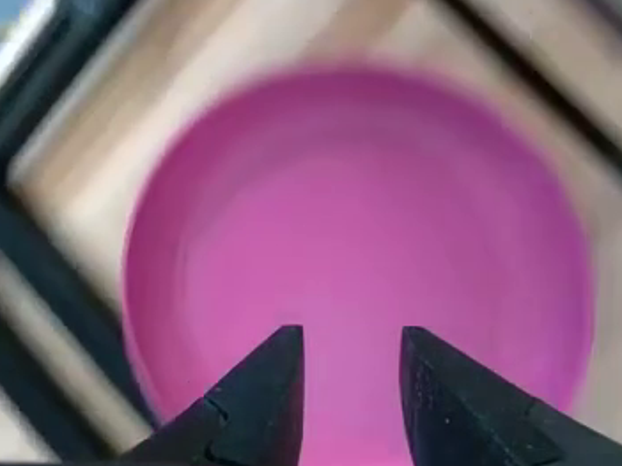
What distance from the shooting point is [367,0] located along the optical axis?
0.805 ft

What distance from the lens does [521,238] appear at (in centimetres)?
23.4

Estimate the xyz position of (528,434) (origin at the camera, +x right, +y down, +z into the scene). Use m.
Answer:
(0.025, 0.023, 0.065)

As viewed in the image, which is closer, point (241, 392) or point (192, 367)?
point (241, 392)

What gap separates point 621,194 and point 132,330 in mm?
218

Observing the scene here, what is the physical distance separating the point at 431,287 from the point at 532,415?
18.0cm

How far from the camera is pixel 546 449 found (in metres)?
0.061

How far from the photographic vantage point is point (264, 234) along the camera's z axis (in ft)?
0.867

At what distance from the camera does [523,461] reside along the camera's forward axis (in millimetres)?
60

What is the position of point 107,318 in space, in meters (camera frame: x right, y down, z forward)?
(-0.102, 0.043, 0.286)

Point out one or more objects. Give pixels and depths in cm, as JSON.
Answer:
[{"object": "pink plate", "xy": [355, 266], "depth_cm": 25.5}]

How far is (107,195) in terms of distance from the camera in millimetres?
287

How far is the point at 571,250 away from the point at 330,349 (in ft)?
0.363

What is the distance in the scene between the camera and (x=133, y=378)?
27.9cm

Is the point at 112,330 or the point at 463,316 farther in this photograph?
the point at 112,330

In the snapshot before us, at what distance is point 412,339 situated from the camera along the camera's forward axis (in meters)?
0.098

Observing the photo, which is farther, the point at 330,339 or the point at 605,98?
the point at 330,339

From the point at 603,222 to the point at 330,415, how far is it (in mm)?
144
